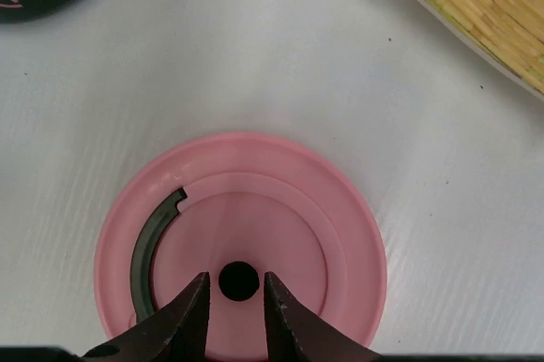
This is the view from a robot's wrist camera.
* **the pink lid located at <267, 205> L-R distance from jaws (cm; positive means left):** -1.4
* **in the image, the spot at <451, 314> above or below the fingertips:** below
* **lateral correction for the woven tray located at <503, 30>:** right
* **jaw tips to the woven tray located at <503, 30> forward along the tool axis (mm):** 64
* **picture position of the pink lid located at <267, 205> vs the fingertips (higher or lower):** higher
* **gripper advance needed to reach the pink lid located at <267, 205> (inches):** 0.9
